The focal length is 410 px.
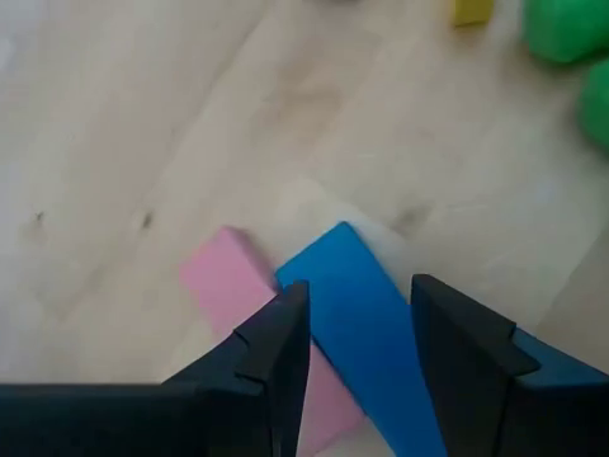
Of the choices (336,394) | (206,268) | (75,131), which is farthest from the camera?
(75,131)

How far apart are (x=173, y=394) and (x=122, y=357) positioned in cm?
13.8

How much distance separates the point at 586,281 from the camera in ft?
0.405

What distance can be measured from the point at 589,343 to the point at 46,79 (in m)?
0.231

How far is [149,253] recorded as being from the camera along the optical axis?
0.524 feet

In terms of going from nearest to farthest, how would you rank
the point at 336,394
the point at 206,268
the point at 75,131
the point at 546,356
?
1. the point at 546,356
2. the point at 336,394
3. the point at 206,268
4. the point at 75,131

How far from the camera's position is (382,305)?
129 millimetres

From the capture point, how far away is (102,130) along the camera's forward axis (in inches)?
6.76

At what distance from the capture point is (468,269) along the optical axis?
13.2 cm

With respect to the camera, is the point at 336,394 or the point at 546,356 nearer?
the point at 546,356

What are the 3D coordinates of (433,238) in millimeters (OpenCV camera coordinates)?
(43, 3, 136)

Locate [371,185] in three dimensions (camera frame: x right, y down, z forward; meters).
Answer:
(0.023, -0.015, 0.143)

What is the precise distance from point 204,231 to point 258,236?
0.021 meters

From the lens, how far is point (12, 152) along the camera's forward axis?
181 millimetres

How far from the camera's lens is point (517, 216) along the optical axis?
131 mm

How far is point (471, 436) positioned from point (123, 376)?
131 millimetres

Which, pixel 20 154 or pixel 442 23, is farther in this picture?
pixel 20 154

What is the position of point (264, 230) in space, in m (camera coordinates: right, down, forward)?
(-0.014, 0.001, 0.150)

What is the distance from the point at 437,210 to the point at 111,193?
12.6 centimetres

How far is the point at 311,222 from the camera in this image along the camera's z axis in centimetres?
14.6

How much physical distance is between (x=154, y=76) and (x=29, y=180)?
0.070 meters

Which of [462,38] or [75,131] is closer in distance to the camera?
[462,38]

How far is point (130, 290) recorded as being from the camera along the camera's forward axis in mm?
160
